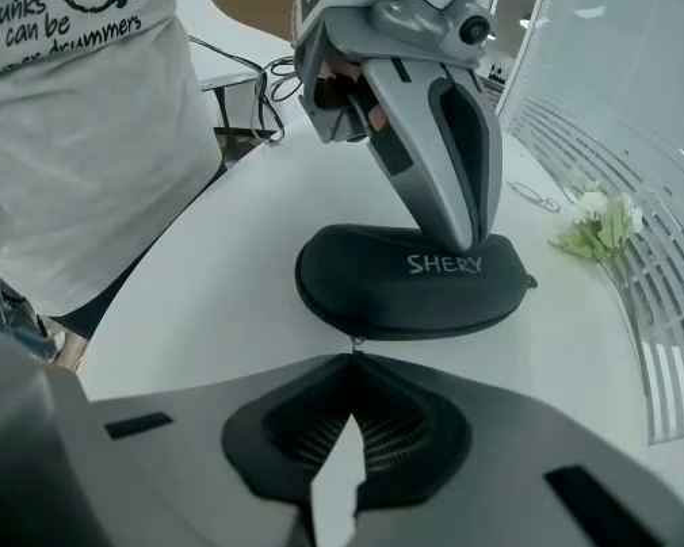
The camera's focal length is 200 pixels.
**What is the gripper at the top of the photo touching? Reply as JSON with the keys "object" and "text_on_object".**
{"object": "dark zippered case", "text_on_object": "SHERY"}

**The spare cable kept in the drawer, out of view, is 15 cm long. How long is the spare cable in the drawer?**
15 cm

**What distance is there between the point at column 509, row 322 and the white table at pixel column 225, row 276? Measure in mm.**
Around 238 mm

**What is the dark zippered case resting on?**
The dark zippered case is on a white table.

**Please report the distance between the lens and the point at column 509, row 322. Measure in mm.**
Around 142 mm

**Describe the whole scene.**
Two grey gripper devices are working around a dark zippered case on a white table with a curved edge. A pair of glasses and some pale flowers lie on the right, near a glass panel with a striped pattern. A person in a white shirt with printed writing stands on the left.

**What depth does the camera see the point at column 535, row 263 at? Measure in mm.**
Around 179 mm

